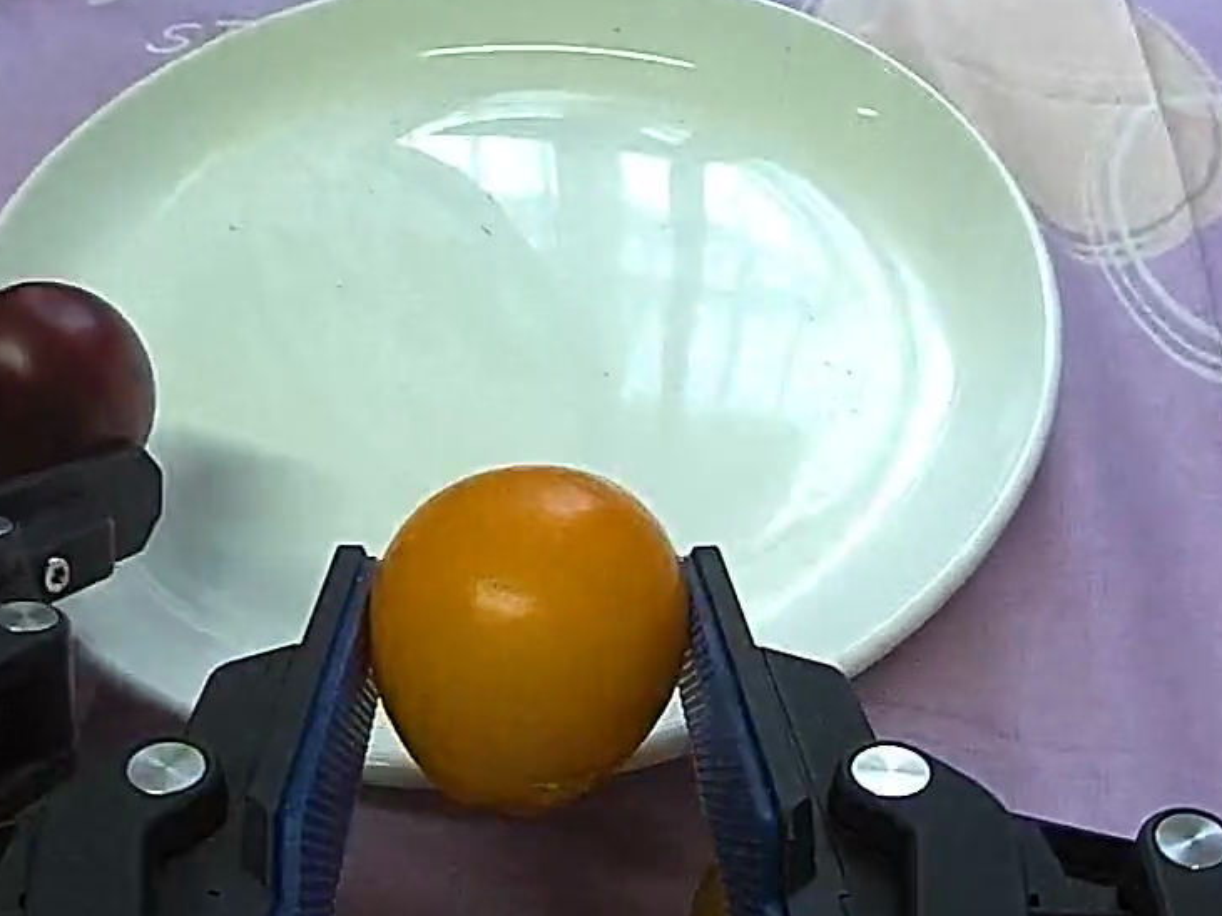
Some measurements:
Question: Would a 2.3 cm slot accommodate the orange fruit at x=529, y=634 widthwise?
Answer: nope

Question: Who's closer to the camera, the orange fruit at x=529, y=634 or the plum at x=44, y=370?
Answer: the orange fruit

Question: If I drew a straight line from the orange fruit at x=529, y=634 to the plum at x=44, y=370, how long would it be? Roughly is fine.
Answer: 10 cm

